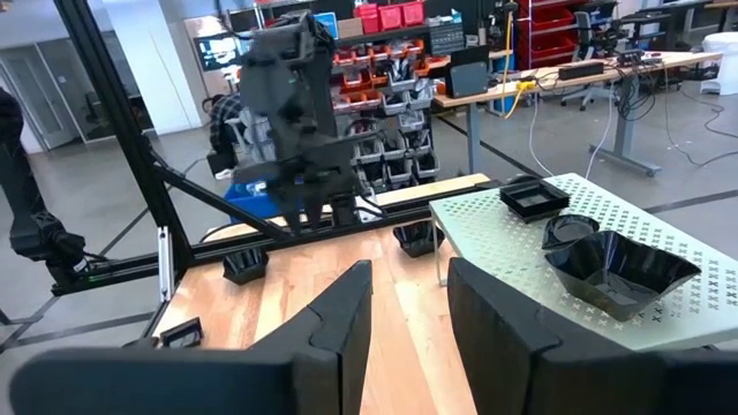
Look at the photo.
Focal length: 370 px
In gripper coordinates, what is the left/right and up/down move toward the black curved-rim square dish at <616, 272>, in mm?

224 to the right; 125 down

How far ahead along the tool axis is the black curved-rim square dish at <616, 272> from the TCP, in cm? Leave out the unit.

21.4

